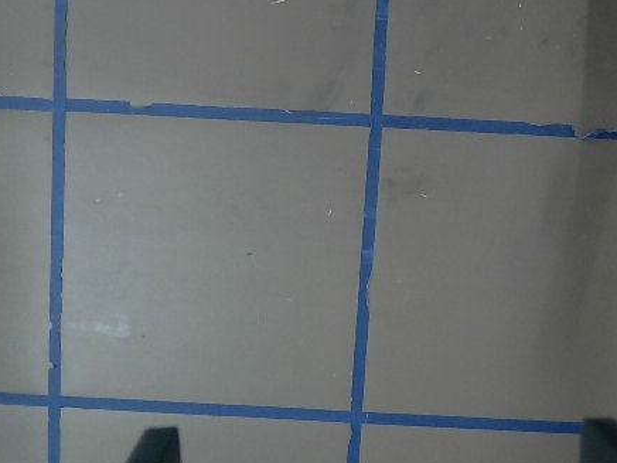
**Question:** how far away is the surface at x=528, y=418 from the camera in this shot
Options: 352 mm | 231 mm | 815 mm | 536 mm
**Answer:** 536 mm

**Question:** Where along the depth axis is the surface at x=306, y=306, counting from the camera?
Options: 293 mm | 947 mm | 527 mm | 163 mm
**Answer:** 527 mm

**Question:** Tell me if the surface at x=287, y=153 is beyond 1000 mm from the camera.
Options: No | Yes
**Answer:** No

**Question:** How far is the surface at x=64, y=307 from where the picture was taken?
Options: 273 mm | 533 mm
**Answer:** 533 mm

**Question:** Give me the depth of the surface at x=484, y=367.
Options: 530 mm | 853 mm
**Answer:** 530 mm

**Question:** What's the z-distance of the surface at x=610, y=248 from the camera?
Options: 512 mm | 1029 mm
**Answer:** 512 mm

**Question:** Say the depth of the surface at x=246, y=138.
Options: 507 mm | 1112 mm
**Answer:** 507 mm

